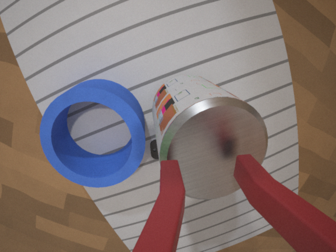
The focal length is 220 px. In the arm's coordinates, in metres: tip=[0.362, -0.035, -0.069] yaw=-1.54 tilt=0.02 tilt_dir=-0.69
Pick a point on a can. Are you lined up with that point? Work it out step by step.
Can: at (205, 133)
Spot straight below the gripper: (202, 159)
Error right in the picture ≈ 0.002 m
Error up in the picture ≈ 0.017 m
Picture right, in the arm's axes = (cos(yaw), sin(yaw)) = (cos(-1.54), sin(-1.54)) = (0.031, -1.000)
Picture up, in the arm's axes = (-sin(yaw), cos(yaw)) = (1.000, 0.031)
Move = error right × picture right + error up × picture up = 0.002 × (0.031, -1.000) + 0.017 × (1.000, 0.031) = (0.017, -0.001) m
Goal = tip + move = (0.362, -0.035) + (0.017, -0.001) = (0.379, -0.036) m
Distance to move = √(0.017² + (-0.001)²) = 0.017 m
Lined up (within 0.02 m)? 0.017 < 0.02, so yes
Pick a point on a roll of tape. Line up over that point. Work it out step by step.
Roll of tape: at (84, 160)
Spot straight below the gripper: (202, 159)
Error right in the picture ≈ -0.101 m
Error up in the picture ≈ -0.046 m
Picture right, in the arm's axes = (cos(yaw), sin(yaw)) = (cos(-1.54), sin(-1.54)) = (0.031, -1.000)
Picture up, in the arm's axes = (-sin(yaw), cos(yaw)) = (1.000, 0.031)
Move = error right × picture right + error up × picture up = -0.101 × (0.031, -1.000) + (-0.046) × (1.000, 0.031) = (-0.049, 0.100) m
Goal = tip + move = (0.362, -0.035) + (-0.049, 0.100) = (0.313, 0.065) m
Distance to move = √((-0.049)² + 0.100²) = 0.111 m
Already lined up (within 0.02 m)? 0.111 ≥ 0.02, so no
